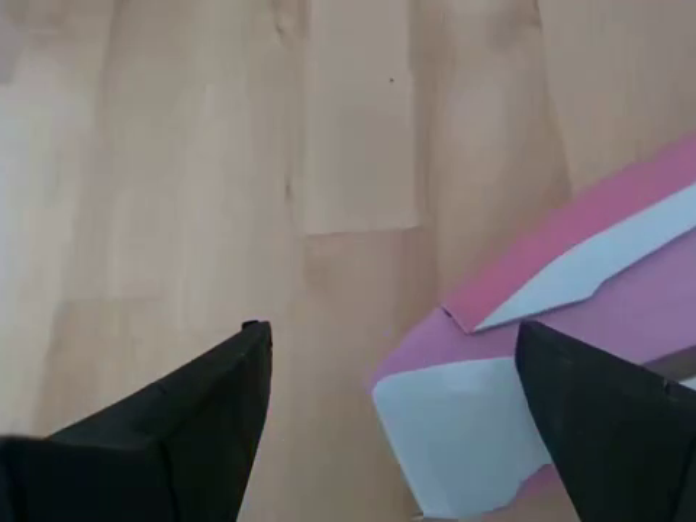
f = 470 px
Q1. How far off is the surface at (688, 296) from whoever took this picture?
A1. 113 millimeters or so.

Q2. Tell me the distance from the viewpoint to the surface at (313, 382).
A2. It's 151 millimeters away.

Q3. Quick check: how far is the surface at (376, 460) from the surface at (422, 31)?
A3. About 157 millimeters apart.

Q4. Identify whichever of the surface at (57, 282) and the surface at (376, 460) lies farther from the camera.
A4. That's the surface at (57, 282).

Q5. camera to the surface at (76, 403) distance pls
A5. Somewhere near 164 millimeters.

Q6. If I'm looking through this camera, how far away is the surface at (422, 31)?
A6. It's about 183 millimeters away.

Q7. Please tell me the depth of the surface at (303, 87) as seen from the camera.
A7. It's roughly 186 millimeters from the lens.

